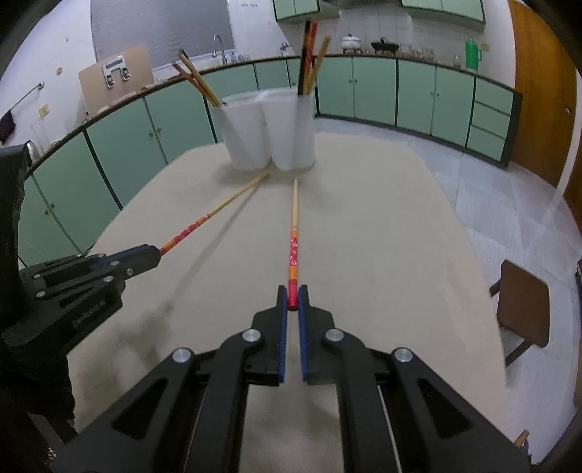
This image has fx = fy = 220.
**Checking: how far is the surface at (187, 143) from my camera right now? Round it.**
Approx. 138 cm

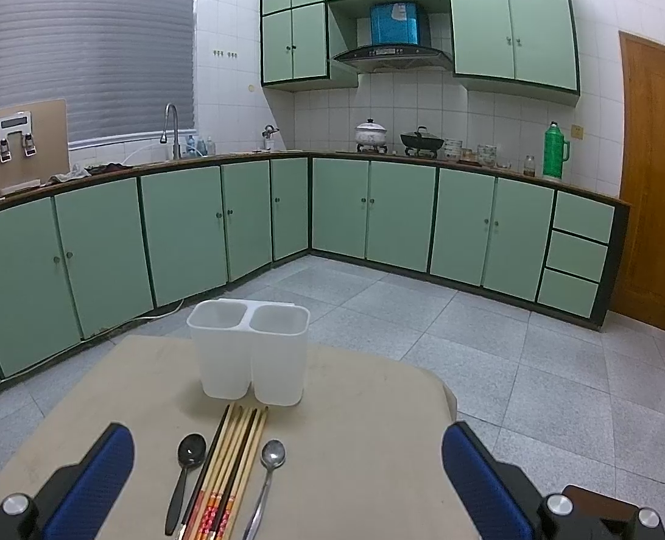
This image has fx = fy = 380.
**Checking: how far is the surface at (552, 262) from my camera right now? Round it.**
Approx. 192 cm

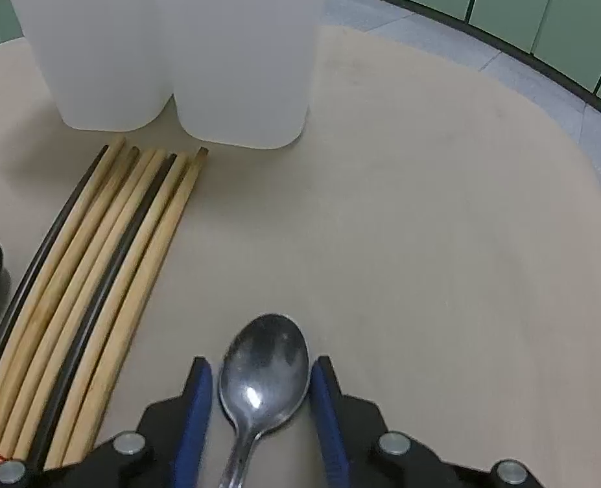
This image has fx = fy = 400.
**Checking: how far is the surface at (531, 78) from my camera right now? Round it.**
Approx. 150 cm

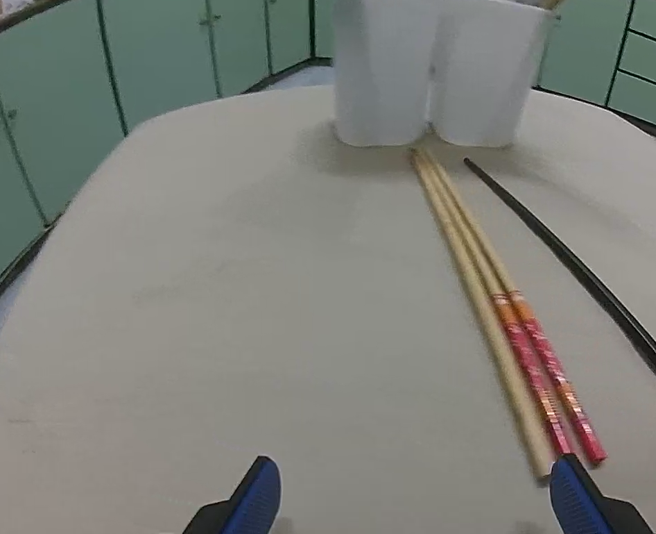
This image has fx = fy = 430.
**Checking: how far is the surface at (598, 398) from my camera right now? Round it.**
Approx. 14 cm

